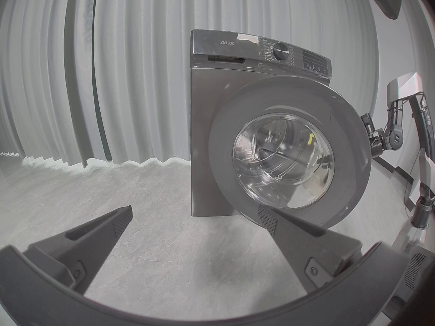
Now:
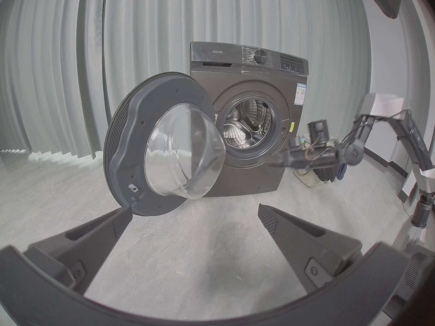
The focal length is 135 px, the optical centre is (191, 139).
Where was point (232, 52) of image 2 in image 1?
[246, 44]
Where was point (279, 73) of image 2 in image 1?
[301, 74]
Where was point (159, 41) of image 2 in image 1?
[155, 35]
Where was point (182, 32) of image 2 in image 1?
[181, 25]
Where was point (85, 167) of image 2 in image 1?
[77, 175]
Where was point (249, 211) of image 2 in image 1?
[257, 233]
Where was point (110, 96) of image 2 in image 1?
[100, 98]
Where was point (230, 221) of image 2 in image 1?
[236, 246]
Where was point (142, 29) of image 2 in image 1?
[137, 23]
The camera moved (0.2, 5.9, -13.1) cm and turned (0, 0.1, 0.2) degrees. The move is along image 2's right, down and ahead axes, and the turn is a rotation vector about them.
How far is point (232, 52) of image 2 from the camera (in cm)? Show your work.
Same point in image 1: (246, 44)
Lens distortion: too large to triangulate
Depth by eye ~ 48.0 cm
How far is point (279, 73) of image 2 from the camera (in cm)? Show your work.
Same point in image 1: (301, 74)
Lens distortion: too large to triangulate
Depth by eye ~ 50.9 cm
